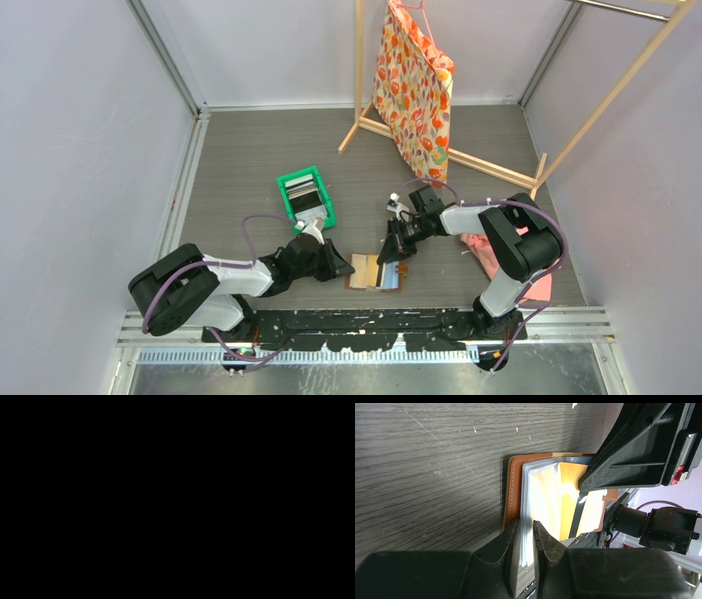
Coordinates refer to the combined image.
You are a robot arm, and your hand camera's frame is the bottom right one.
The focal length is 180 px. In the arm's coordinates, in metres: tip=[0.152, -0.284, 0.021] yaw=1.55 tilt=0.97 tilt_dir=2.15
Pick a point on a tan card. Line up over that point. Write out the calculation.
Tan card: pixel (564, 501)
Spot straight below the gripper: (525, 523)
Gap right in the image: about 0.053 m
Gap up in the image: about 0.006 m
Image right, in the arm's axes = (cos(yaw), sin(yaw)) = (cos(1.55), sin(1.55)) = (0.021, 1.000)
Image up, in the arm's axes = (-sin(yaw), cos(yaw)) = (-1.000, 0.021)
Move = gap right * image right + gap up * image up = 0.053 * (0.021, 1.000) + 0.006 * (-1.000, 0.021) = (-0.005, 0.053) m
Target = tip + move = (0.152, -0.284) + (-0.005, 0.053) = (0.147, -0.231) m
Length of the move = sqrt((-0.005)^2 + 0.053^2) = 0.053 m
Lined up already (within 0.02 m)? 0.053 >= 0.02, so no
